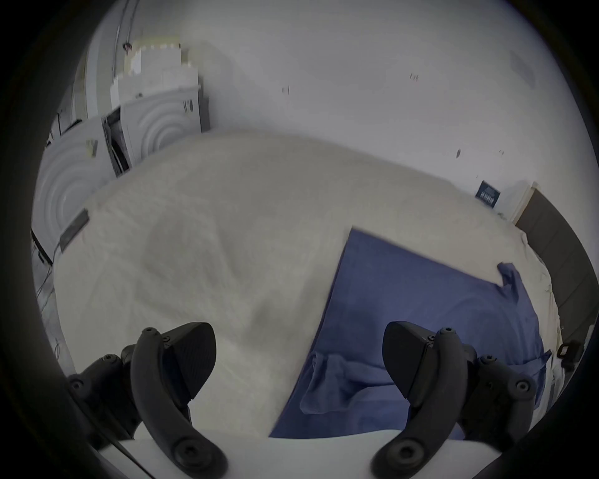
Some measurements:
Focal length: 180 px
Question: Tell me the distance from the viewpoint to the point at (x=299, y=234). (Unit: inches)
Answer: 11.5 in

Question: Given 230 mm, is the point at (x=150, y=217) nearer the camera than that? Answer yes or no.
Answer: No

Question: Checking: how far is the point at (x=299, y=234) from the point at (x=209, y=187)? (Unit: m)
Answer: 0.263 m

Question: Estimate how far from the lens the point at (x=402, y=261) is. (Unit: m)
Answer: 0.266 m

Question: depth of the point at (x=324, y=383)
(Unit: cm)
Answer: 14.5 cm

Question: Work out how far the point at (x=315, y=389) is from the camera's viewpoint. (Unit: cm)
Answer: 14.0 cm

